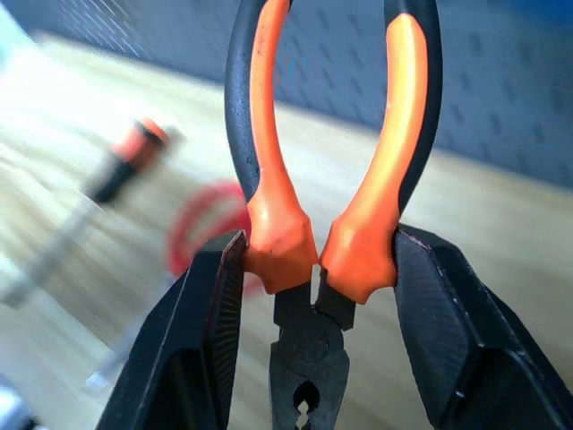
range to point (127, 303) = 253 mm
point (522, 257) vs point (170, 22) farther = point (170, 22)
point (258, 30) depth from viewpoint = 90 mm
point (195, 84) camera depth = 374 mm
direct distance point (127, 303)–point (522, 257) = 265 mm
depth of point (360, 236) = 87 mm
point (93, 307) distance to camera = 258 mm
